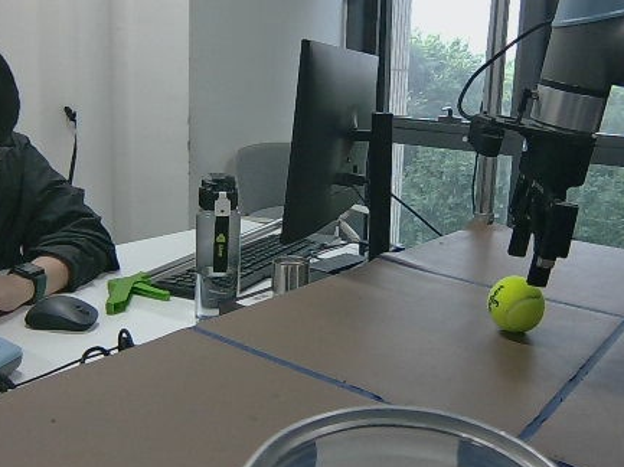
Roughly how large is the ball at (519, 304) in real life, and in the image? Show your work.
True size ≈ 6.5 cm
Opposite edges: (487, 304), (544, 304)
Size in the image = 544 - 487 = 57 px
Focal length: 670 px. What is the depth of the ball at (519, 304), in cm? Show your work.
Depth = focal length × true size / size in the image = 670 × 6.5 / 57 = 76.4 cm
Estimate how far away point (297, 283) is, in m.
1.00
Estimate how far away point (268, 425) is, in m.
0.57
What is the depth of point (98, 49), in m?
2.49
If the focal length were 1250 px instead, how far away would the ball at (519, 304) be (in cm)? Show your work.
Depth = focal length × true size / size in the image = 1250 × 6.5 / 57 = 142.5 cm
